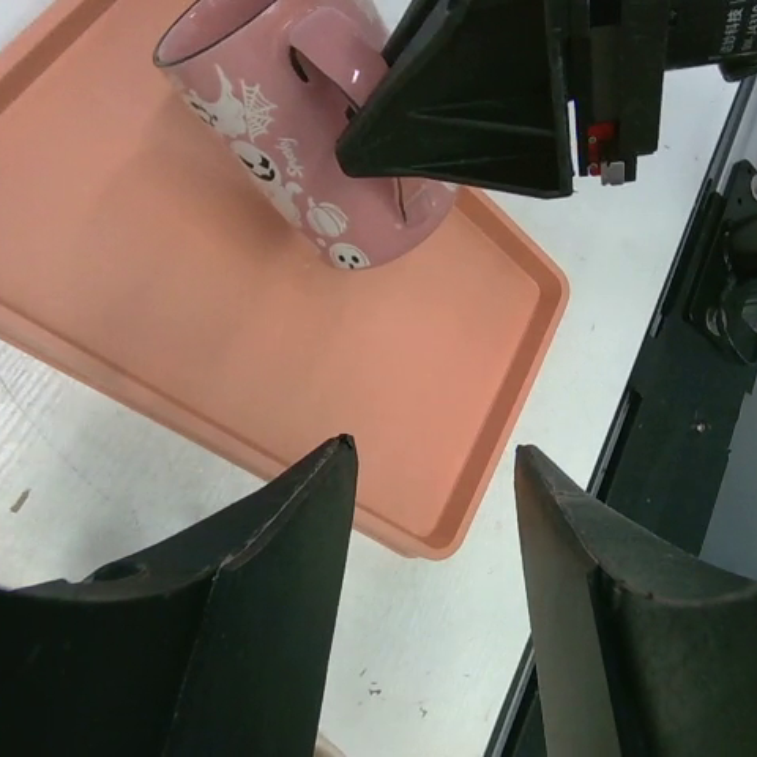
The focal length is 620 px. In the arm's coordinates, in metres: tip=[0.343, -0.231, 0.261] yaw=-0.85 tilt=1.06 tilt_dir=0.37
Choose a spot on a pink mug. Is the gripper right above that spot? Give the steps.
Pink mug: at (275, 71)
Spot straight below the gripper: (240, 441)
Offset right in the image ≈ -0.021 m, ignoring height (the point only appears right of the landing spot because of the viewpoint)
Offset up in the image ≈ 0.133 m
Image right, in the arm's axes = (cos(yaw), sin(yaw)) = (cos(-0.85), sin(-0.85)) = (0.660, -0.751)
Image up, in the arm's axes = (-sin(yaw), cos(yaw)) = (0.751, 0.660)
Move = offset right × image right + offset up × image up = -0.021 × (0.660, -0.751) + 0.133 × (0.751, 0.660) = (0.086, 0.104) m
Goal = tip + move = (0.343, -0.231) + (0.086, 0.104) = (0.429, -0.127) m
Distance to move = √(0.086² + 0.104²) = 0.135 m
Lined up (within 0.02 m)? 0.135 ≥ 0.02, so no
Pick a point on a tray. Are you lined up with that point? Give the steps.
Tray: at (117, 251)
Spot straight below the gripper: (240, 441)
Offset right in the image ≈ -0.062 m
Offset up in the image ≈ 0.099 m
Image right, in the arm's axes = (cos(yaw), sin(yaw)) = (cos(-0.85), sin(-0.85)) = (0.660, -0.751)
Image up, in the arm's axes = (-sin(yaw), cos(yaw)) = (0.751, 0.660)
Move = offset right × image right + offset up × image up = -0.062 × (0.660, -0.751) + 0.099 × (0.751, 0.660) = (0.033, 0.112) m
Goal = tip + move = (0.343, -0.231) + (0.033, 0.112) = (0.376, -0.119) m
Distance to move = √(0.033² + 0.112²) = 0.117 m
Lined up (within 0.02 m)? 0.117 ≥ 0.02, so no
